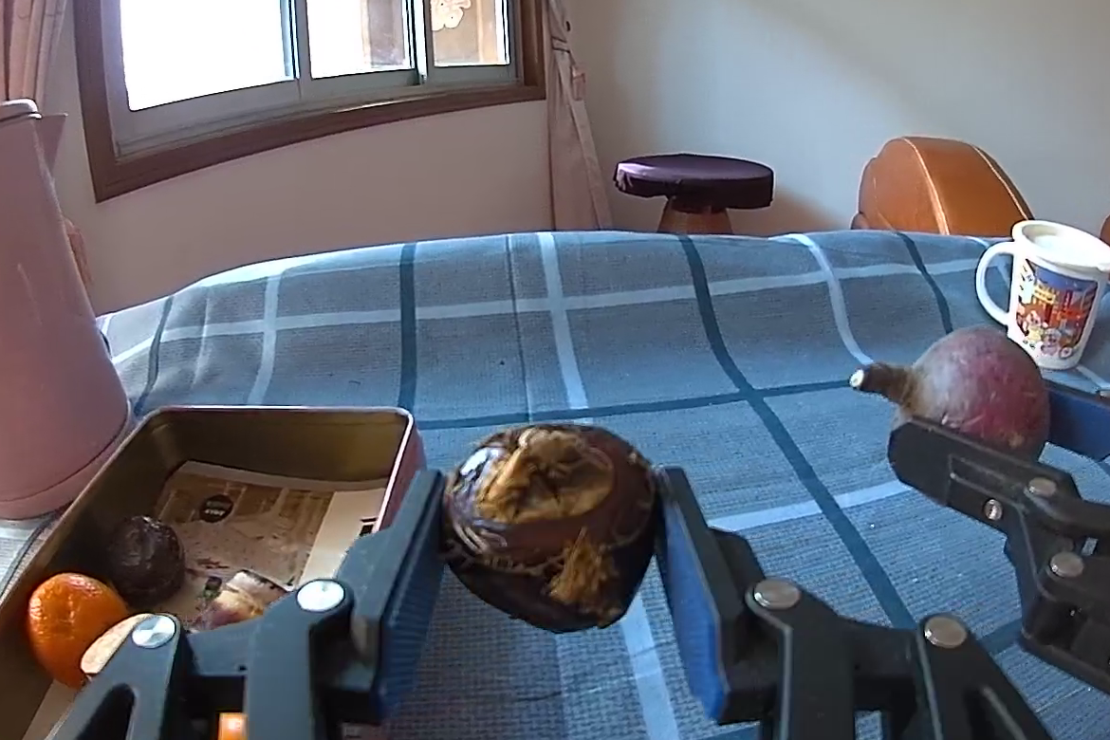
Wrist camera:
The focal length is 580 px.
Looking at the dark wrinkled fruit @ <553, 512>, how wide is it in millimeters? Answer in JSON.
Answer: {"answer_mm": 40}
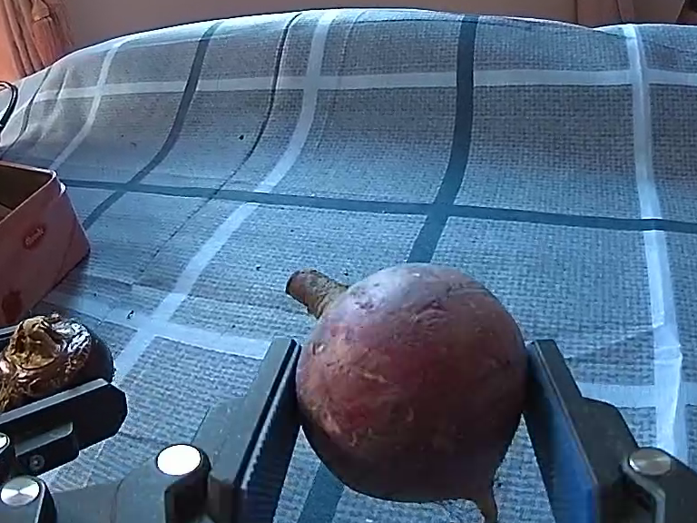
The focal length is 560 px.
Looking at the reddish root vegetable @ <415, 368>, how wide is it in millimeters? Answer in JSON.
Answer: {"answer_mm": 41}
